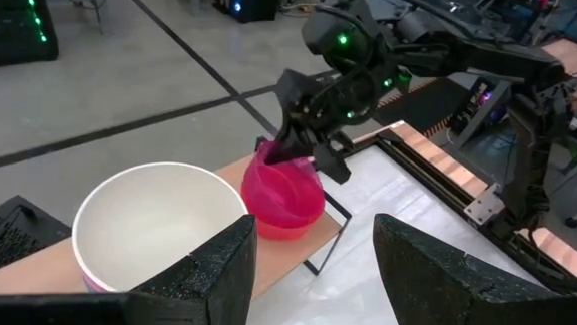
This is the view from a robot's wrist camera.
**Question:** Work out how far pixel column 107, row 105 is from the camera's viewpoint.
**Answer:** Pixel column 107, row 105 sits about 209.5 centimetres away.

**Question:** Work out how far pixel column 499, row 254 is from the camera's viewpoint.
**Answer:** Pixel column 499, row 254 sits about 72.1 centimetres away.

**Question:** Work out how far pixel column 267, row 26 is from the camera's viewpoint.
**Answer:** Pixel column 267, row 26 sits about 354.8 centimetres away.

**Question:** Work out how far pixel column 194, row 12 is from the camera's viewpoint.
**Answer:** Pixel column 194, row 12 sits about 330.3 centimetres away.

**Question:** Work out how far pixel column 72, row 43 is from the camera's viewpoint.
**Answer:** Pixel column 72, row 43 sits about 252.4 centimetres away.

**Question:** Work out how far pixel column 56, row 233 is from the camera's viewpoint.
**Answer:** Pixel column 56, row 233 sits about 80.5 centimetres away.

